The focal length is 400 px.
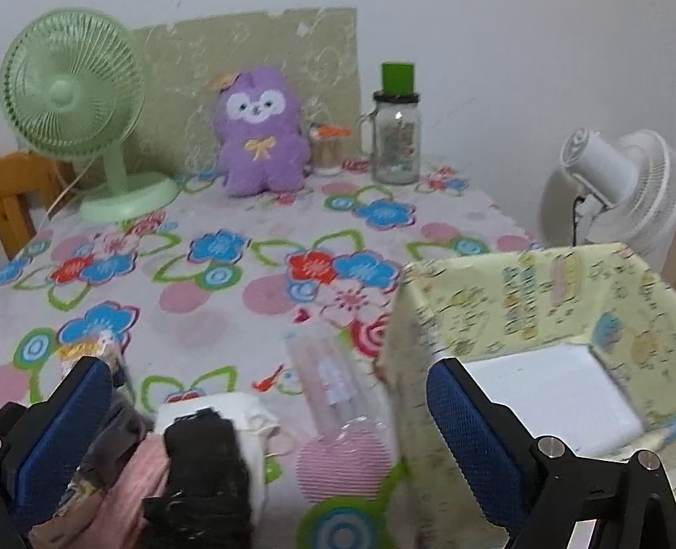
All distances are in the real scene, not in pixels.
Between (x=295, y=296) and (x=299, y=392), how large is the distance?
4.60 inches

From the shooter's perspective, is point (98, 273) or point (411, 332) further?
point (98, 273)

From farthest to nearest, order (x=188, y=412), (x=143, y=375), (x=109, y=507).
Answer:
(x=143, y=375) > (x=188, y=412) > (x=109, y=507)

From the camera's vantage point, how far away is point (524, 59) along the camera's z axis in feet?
2.17

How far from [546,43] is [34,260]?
997mm

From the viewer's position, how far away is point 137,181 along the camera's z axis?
1.991 ft

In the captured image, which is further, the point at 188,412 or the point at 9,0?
the point at 9,0

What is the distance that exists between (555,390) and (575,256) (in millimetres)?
98

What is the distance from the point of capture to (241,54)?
1.949ft

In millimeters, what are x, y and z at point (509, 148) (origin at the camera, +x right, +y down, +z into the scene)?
(373, -256, 763)

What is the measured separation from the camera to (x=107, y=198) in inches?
21.65

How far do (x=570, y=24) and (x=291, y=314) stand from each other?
32.77 inches

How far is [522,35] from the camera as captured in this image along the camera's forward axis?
0.63 metres

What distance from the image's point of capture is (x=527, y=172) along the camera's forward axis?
79.9cm

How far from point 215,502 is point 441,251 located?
0.36m

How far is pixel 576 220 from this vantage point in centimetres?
69.9

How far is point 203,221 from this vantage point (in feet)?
1.70

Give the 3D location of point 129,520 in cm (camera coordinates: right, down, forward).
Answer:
(-10.5, 13.7, 16.4)

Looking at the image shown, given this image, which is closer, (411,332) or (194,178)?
(411,332)

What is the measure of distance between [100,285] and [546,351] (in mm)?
445

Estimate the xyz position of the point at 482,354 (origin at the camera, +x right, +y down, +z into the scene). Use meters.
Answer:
(0.108, 0.059, 0.278)

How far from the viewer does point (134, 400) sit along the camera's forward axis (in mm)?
262

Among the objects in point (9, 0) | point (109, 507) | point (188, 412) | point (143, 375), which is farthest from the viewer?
point (9, 0)
